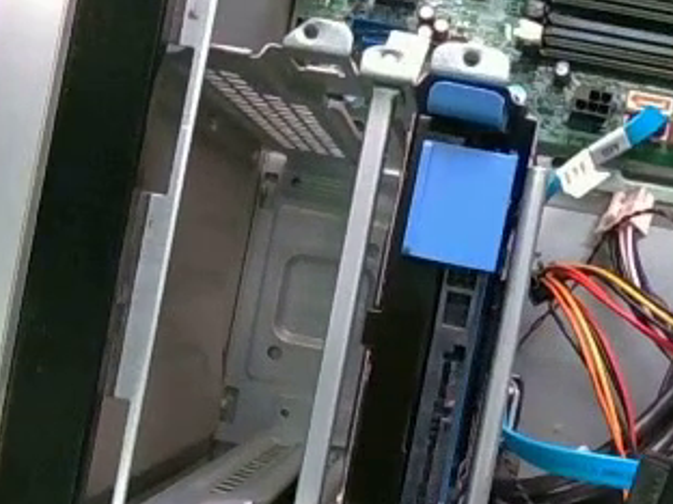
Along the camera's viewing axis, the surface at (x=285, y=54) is 20.3 centimeters out.
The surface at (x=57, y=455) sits 18.3 centimeters from the camera.
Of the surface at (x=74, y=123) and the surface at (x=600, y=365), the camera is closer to the surface at (x=74, y=123).
